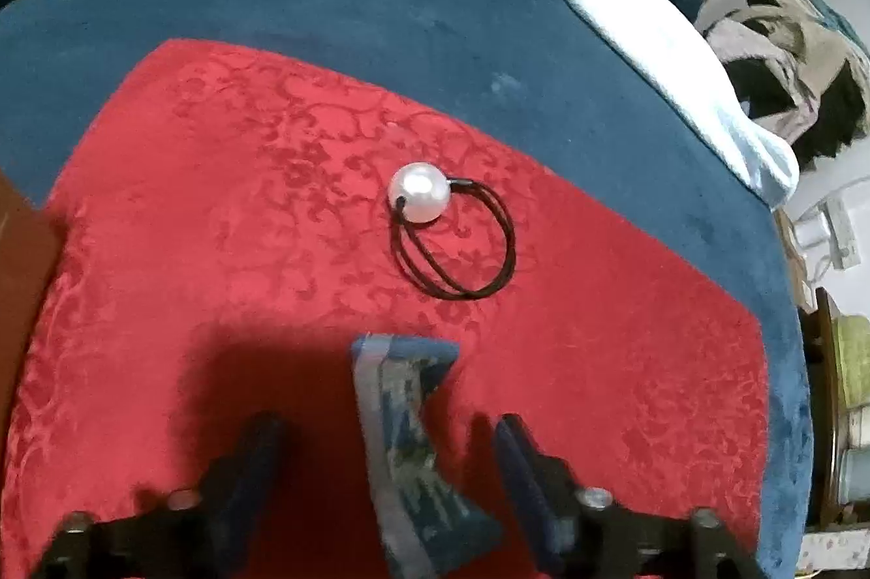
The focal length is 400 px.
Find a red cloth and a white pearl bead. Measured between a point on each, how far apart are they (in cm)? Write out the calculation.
Red cloth: at (280, 223), depth ≈ 14.1 cm
White pearl bead: at (420, 201), depth ≈ 14.4 cm
Offset across the image ≈ 5.2 cm
Depth offset = 14.4 − 14.1 = 0.3 cm
Distance = √(offset across the image² + depth offset²) = √(5.2² + 0.3²) = 5.2 cm
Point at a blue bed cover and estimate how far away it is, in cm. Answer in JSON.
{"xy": [332, 8], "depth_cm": 19.2}
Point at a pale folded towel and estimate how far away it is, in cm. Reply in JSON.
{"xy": [678, 60], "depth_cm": 28.3}
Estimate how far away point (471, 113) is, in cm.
18.9
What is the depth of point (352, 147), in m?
0.159
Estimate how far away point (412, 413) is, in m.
0.111
